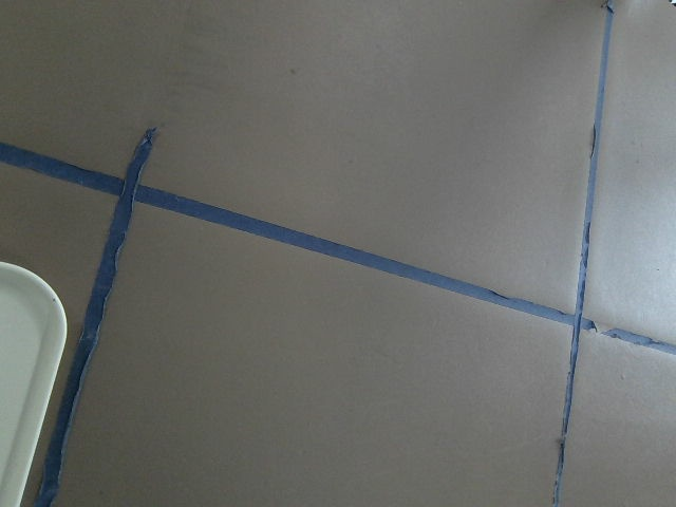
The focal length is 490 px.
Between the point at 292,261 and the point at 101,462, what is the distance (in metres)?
0.158

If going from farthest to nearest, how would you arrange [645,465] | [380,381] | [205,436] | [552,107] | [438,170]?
[645,465]
[552,107]
[438,170]
[380,381]
[205,436]

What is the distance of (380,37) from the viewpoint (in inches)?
14.59

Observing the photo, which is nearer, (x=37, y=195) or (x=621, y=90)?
(x=37, y=195)

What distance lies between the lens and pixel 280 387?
31.8cm

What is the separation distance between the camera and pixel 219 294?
30.2 cm

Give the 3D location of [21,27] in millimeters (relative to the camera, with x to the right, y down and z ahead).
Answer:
(-168, -121, 259)

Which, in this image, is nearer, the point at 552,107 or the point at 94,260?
the point at 94,260

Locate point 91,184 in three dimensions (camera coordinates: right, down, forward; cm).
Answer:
(-13.6, -4.0, 27.1)

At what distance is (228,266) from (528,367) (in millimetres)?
278

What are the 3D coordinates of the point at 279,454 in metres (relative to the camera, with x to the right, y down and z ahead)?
(-0.038, 0.127, 0.315)

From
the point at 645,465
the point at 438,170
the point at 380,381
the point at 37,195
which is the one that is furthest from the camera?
the point at 645,465

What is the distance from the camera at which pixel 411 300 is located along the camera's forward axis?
37.1 centimetres

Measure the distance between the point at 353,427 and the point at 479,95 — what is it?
0.942ft

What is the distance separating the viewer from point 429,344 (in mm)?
376

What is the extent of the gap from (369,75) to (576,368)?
12.76 inches

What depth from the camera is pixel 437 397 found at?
1.239 feet

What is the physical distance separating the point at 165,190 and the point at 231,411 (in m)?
0.139

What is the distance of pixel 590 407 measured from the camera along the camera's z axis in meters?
0.464

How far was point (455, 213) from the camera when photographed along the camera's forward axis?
39.7 centimetres

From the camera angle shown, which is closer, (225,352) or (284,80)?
(225,352)

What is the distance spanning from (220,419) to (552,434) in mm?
304

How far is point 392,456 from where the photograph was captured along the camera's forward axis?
35.5 centimetres
